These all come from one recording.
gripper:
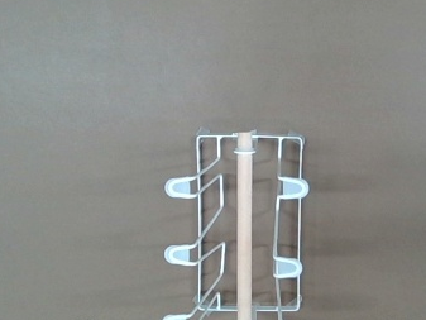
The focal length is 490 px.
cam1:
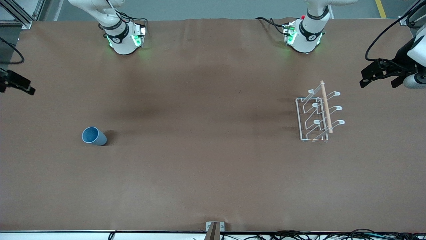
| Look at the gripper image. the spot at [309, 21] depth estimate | 597 mm |
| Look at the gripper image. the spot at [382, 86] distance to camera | 596 mm |
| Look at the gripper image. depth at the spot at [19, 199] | 662 mm |
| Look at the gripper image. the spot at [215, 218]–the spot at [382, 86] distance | 270 mm |
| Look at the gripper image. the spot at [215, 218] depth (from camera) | 635 mm |
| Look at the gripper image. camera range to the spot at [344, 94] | 602 mm |
